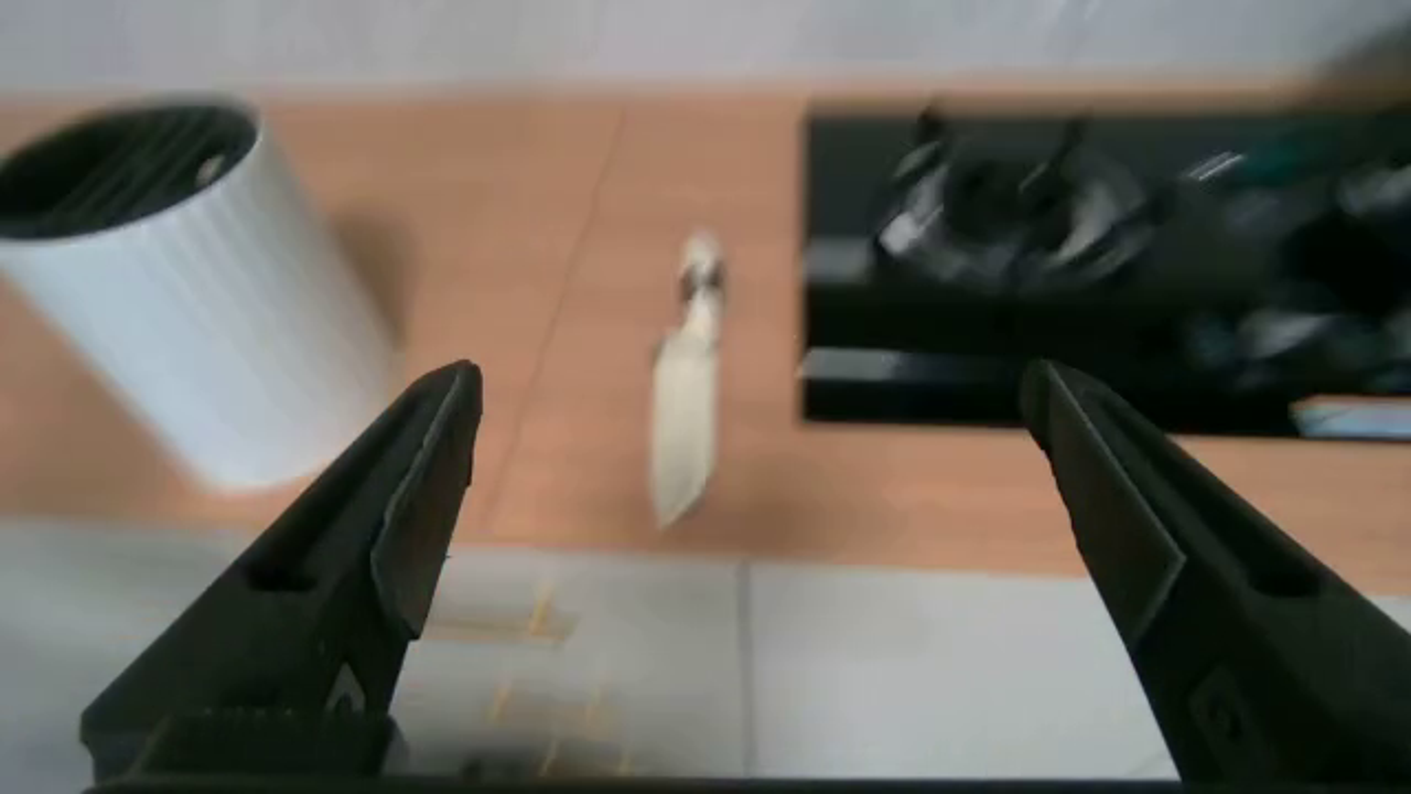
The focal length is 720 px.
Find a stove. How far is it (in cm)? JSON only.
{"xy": [1173, 252], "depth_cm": 51.8}
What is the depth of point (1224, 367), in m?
0.47
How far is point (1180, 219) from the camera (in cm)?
53.6
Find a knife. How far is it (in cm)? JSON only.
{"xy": [688, 353], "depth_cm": 47.8}
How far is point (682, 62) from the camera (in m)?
0.77
